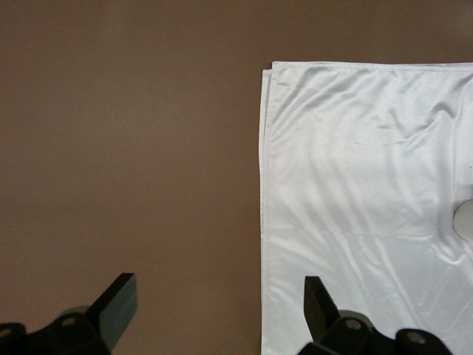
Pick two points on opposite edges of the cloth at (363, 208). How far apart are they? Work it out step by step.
Physical size ≈ 40.6 cm
Opposite edges: (261, 208), (454, 208)
Apparent size = 454 - 261 = 193 px
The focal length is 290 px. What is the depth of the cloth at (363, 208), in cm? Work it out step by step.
Depth = focal length · physical size / apparent size = 290 · 40.6 / 193 = 61.0 cm
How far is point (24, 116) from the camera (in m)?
0.58
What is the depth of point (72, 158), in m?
0.59
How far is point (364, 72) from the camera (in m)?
0.56
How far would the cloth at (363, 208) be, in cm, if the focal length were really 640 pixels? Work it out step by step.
Depth = focal length · physical size / apparent size = 640 · 40.6 / 193 = 134.6 cm
